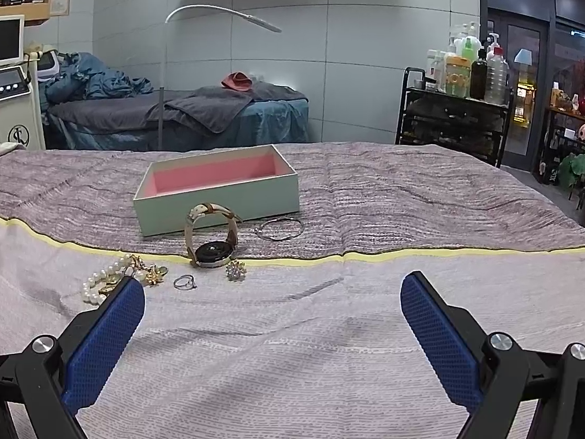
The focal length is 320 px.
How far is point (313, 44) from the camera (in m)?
1.502
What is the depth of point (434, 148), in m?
0.596
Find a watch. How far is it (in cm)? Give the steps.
Position in the image: (214, 253)
Endpoints: (210, 267), (211, 203)
Size in the image = sqrt((211 - 210)^2 + (267 - 203)^2) = 64 px
Actual size ≈ 6.2 cm
Depth = focal length * actual size / size in the image = 320 * 6.2 / 64 = 31.0 cm
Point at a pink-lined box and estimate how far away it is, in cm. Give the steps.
Position in the image: (254, 182)
Endpoints: (133, 201), (296, 175)
Size in the image = sqrt((296 - 133)^2 + (201 - 175)^2) = 165 px
Actual size ≈ 19.4 cm
Depth = focal length * actual size / size in the image = 320 * 19.4 / 165 = 37.6 cm
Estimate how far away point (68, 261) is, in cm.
30.6
